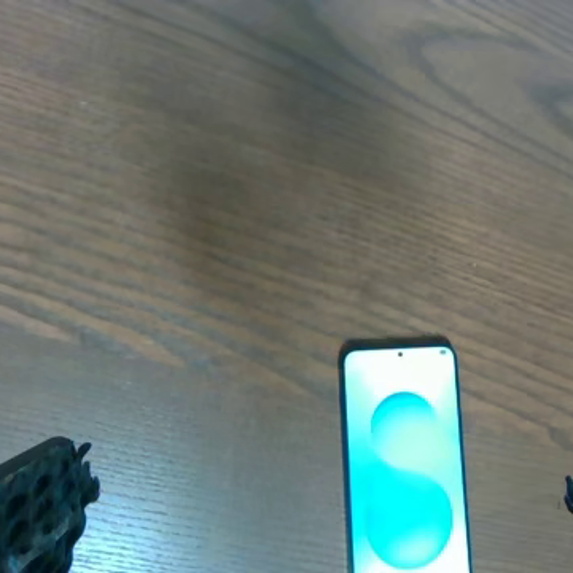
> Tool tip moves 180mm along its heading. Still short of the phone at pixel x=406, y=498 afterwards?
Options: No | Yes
No
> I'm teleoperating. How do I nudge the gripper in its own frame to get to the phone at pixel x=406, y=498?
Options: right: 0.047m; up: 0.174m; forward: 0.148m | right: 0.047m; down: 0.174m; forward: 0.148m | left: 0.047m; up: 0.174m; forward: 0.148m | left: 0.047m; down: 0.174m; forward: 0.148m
right: 0.047m; down: 0.174m; forward: 0.148m
